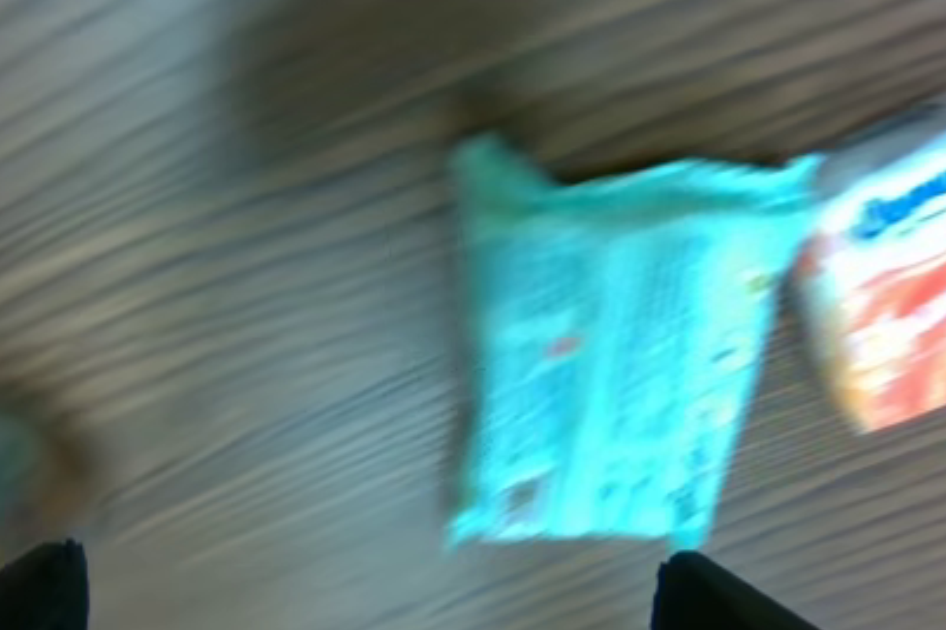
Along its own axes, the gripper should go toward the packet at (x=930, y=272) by five inches right and zero inches up.
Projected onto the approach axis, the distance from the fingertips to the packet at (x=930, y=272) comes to four inches.
